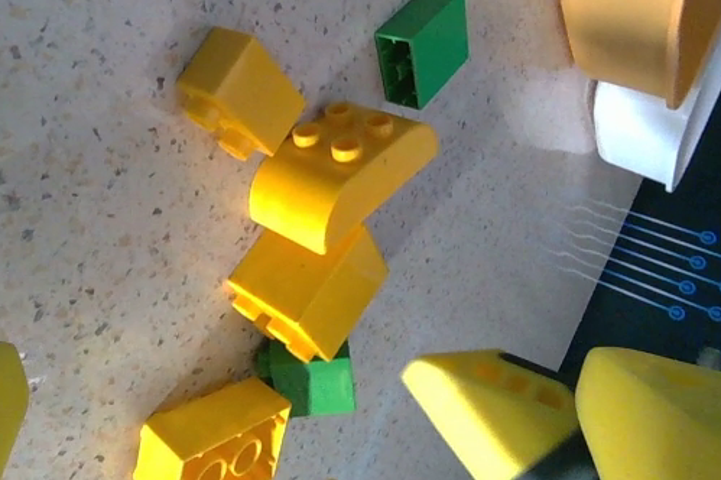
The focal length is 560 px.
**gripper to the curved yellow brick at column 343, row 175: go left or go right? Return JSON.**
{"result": "right"}

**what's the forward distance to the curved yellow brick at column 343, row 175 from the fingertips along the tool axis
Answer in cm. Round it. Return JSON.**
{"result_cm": 8}

